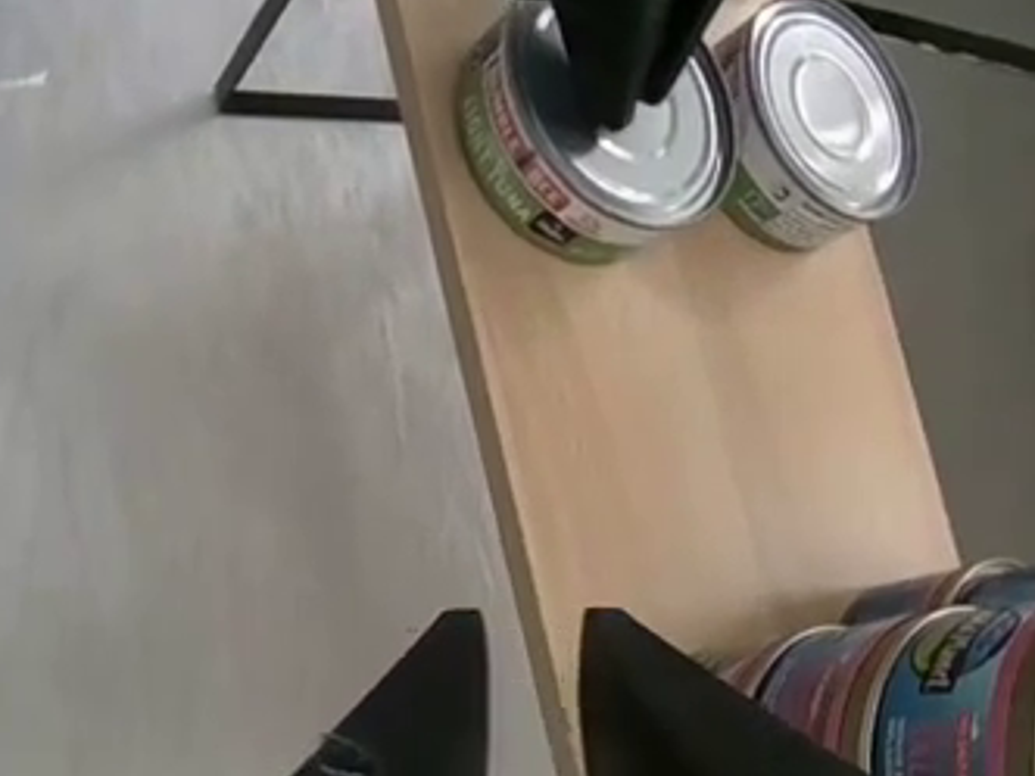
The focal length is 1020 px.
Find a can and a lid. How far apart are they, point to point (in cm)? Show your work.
Can: at (590, 188), depth ≈ 29.0 cm
Lid: at (830, 104), depth ≈ 35.0 cm
Offset in the image plane ≈ 10.3 cm
Depth offset = 35.0 − 29.0 = 6.0 cm
Straight-line distance = √(offset in the image plane² + depth offset²) = √(10.3² + 6.0²) = 11.9 cm
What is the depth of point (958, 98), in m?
2.336
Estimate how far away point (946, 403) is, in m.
2.035
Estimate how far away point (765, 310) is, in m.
0.361
